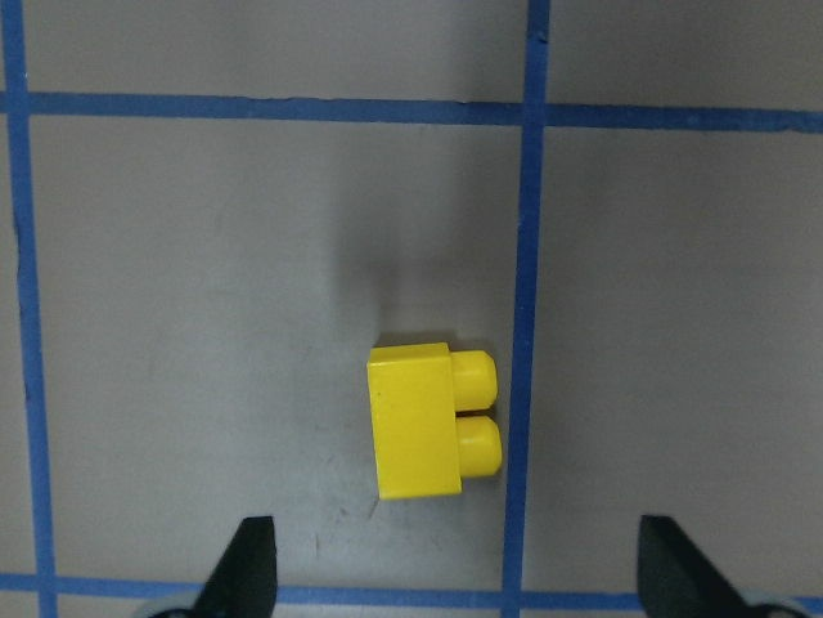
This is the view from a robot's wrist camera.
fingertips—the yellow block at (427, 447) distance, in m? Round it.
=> roughly 0.10 meters
